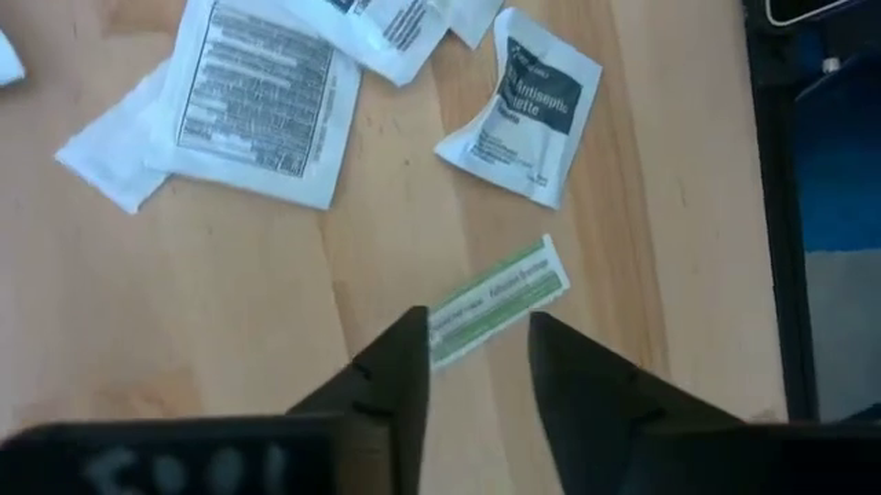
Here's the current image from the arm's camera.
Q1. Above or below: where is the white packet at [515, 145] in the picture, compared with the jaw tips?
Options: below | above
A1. above

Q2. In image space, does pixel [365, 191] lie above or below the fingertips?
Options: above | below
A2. above

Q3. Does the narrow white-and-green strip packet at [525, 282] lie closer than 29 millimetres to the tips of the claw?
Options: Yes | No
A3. No

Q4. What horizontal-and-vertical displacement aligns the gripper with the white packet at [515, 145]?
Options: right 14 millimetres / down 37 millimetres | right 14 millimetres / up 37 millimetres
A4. right 14 millimetres / up 37 millimetres

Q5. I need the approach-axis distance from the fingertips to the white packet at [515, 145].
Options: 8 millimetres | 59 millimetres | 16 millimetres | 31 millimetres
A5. 59 millimetres

